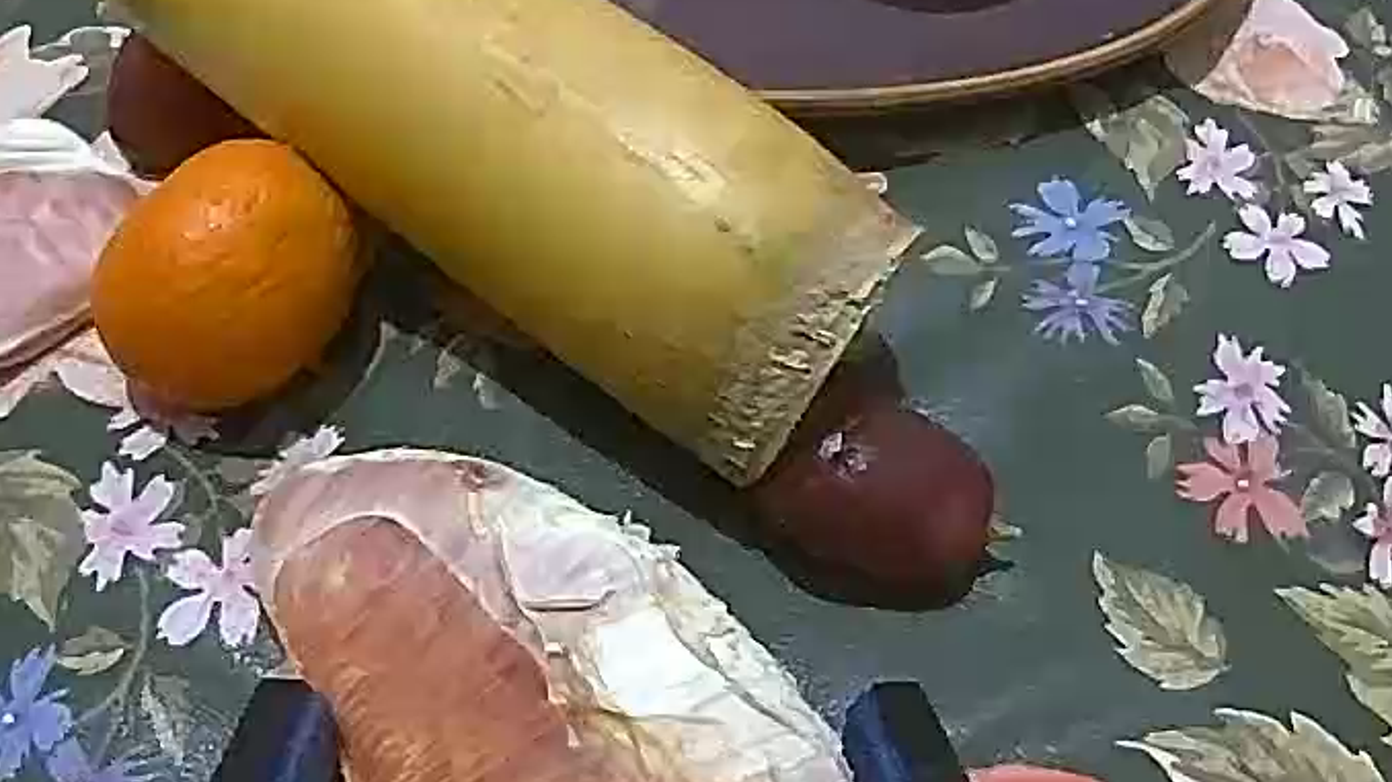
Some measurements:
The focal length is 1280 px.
Operator: In camera terms, the target is the small orange at 222,286: what left/right, up/down and forward/back move should the thick yellow cut stalk at 565,157 make to get there?
Robot: left by 38 millimetres / down by 12 millimetres / forward by 12 millimetres
Operator: Does the small orange at 222,286 measure over 81 millimetres across?
Robot: no
